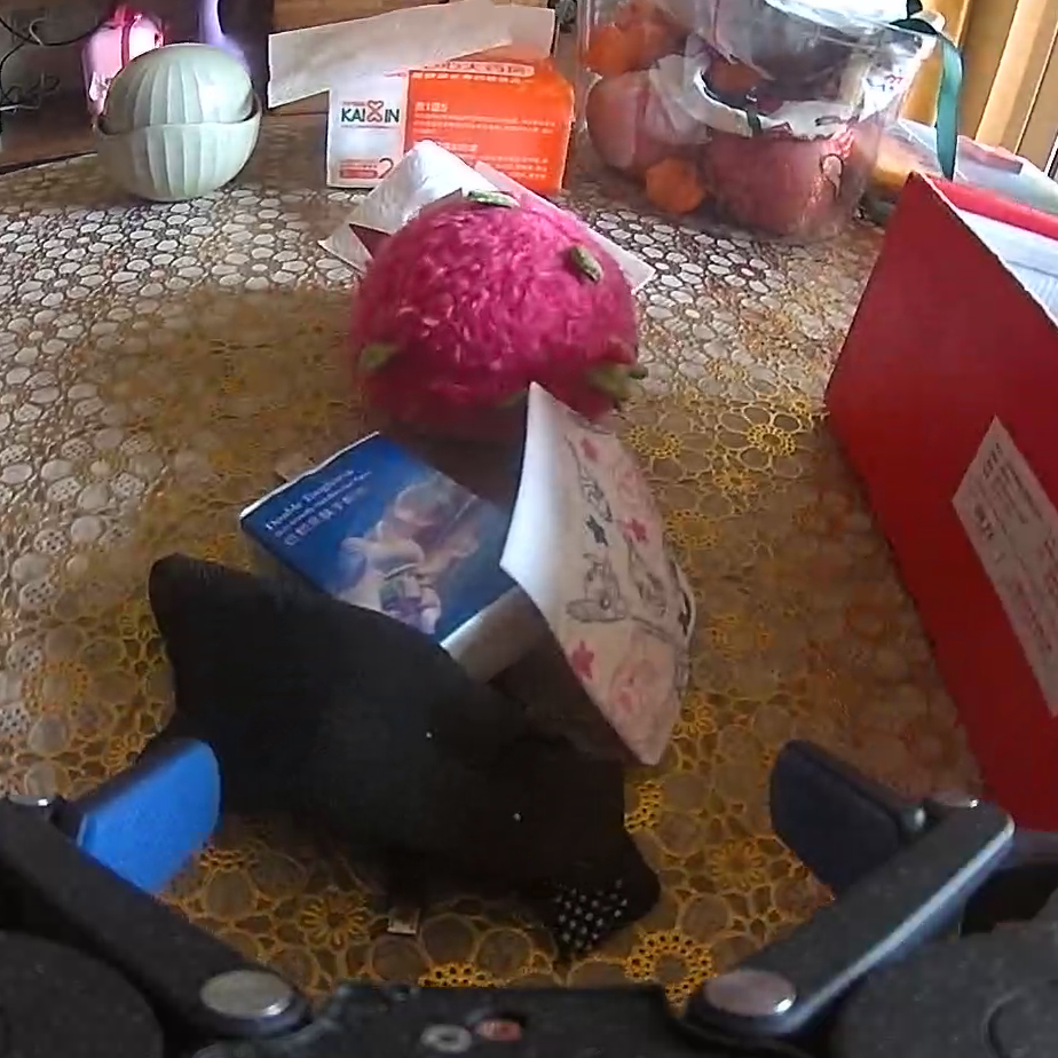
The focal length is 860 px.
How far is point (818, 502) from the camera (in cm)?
29.7
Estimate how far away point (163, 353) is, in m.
0.320
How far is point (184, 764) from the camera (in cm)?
12.3
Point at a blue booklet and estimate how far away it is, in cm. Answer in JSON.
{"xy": [383, 537], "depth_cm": 21.3}
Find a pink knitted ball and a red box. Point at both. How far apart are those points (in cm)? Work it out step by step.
Pink knitted ball: pixel (491, 320), depth ≈ 24.4 cm
Red box: pixel (1047, 571), depth ≈ 19.2 cm
Difference across the image ≈ 16.4 cm
Depth difference = 24.4 − 19.2 = 5.2 cm
Total distance = √(difference across the image² + depth difference²) = √(16.4² + 5.2²) = 17.2 cm
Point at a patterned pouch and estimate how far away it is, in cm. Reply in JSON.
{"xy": [623, 571], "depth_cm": 22.4}
